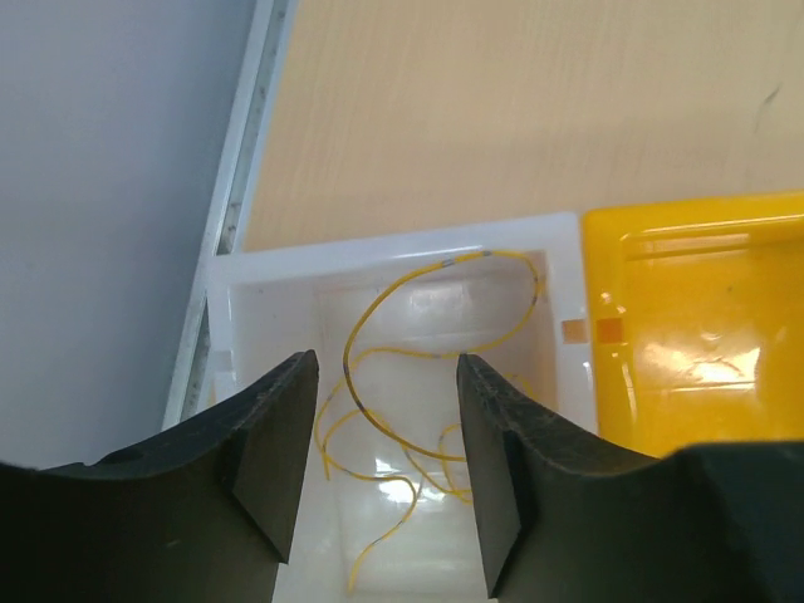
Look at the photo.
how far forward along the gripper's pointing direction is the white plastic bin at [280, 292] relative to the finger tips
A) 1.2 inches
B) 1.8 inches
A)
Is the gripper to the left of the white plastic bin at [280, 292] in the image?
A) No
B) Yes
A)
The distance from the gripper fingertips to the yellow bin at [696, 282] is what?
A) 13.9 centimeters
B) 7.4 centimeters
A)
